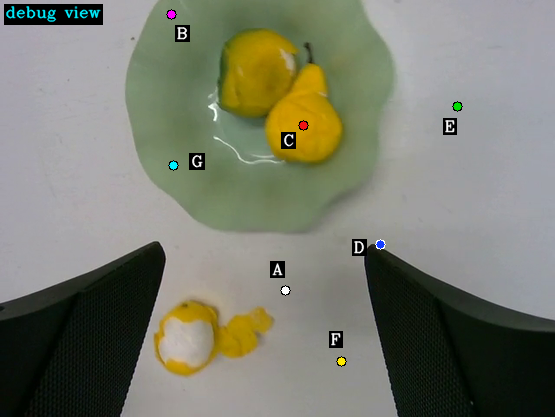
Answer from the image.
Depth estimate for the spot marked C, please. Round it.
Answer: 28 cm.
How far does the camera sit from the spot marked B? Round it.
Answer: 28 cm.
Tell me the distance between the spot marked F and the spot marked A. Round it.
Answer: 10 cm.
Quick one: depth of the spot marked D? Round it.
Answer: 34 cm.
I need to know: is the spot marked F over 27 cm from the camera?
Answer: Yes.
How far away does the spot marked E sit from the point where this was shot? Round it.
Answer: 31 cm.
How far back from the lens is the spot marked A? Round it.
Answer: 36 cm.
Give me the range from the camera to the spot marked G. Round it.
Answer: 32 cm.
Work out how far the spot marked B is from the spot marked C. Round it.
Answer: 15 cm.
